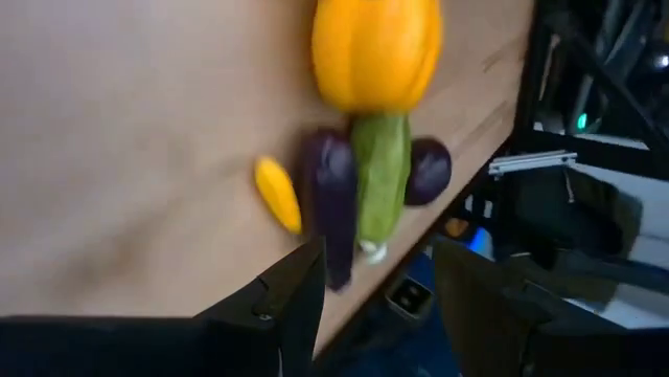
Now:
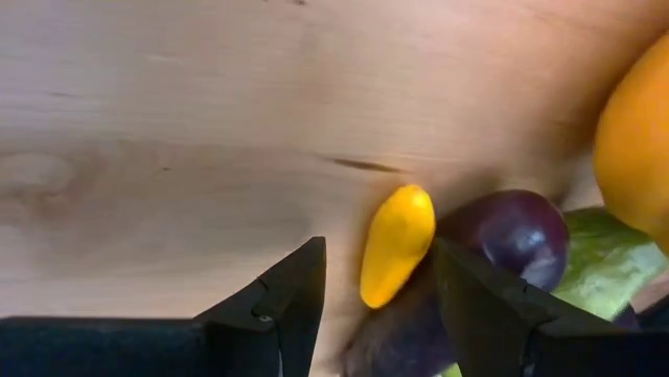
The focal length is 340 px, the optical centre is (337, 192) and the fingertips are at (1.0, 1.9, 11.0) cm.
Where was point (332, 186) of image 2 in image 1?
[224, 180]
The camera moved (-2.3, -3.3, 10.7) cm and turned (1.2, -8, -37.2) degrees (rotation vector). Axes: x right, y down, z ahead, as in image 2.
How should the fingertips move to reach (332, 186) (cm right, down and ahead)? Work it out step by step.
Match in image 1: (224, 180)
Lens distortion: small
Without the rotation = (224, 180) rotated by (-1.2, 8, 37.2) degrees = (298, 138)
Parallax in y = 138 - 186 = -48 px
Pixels from centre = 138 - 192 = -54 px
Depth = (focal length * move down - pixels from centre * move ahead) / parallax = (340 * (-3.3) - (-54) * 10.7) / (-48) = (-1122 - (-577.8)) / (-48) = -544.2 / (-48) = 11.3 cm
Right of the camera = (x - centre x) * depth / focal length = (332 - 337) * 11.3 / 340 = -0.2 cm
Down from the camera = (y - centre y) * depth / focal length = (186 - 192) * 11.3 / 340 = -0.2 cm
Offset = (right, down, depth) - fingertips = (-0.2, -0.2, 11.3) - (1.0, 1.9, 11.0) = (-1.2, -2.1, 0.3) cm
If I closed now, would that point be between the fingertips? no
